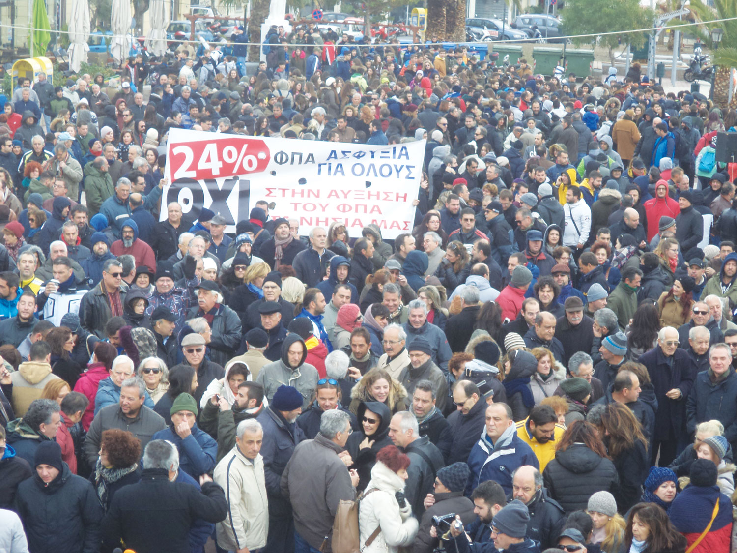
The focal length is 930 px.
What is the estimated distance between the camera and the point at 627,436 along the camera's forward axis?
606 cm

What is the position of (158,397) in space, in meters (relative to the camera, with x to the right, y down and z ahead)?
(-1.48, 0.86, 6.55)

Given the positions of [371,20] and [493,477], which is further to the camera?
[371,20]

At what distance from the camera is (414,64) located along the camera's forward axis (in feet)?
80.8

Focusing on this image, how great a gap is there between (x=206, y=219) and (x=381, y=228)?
7.30 ft

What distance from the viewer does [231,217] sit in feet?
36.5

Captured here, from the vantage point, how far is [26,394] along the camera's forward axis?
645 cm

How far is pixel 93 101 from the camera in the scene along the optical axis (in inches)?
741

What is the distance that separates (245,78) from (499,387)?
55.9 feet

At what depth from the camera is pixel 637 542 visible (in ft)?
16.6

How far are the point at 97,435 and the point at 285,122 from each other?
11.6 meters

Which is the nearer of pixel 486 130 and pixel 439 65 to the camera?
pixel 486 130

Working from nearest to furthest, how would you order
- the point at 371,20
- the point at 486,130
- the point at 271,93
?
the point at 486,130, the point at 271,93, the point at 371,20

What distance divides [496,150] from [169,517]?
1181 centimetres

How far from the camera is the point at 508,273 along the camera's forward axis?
9703 millimetres

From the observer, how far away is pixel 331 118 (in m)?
17.3

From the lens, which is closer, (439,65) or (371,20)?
(439,65)

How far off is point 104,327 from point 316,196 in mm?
3900

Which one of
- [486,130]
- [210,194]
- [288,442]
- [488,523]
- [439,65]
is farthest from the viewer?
[439,65]

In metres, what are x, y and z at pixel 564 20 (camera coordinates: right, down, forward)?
(8.27, -10.81, 39.09)

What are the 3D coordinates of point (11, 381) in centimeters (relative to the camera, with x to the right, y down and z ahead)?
(-250, 73, 647)

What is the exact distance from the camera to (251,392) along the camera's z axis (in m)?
5.96

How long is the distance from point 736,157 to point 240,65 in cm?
1501
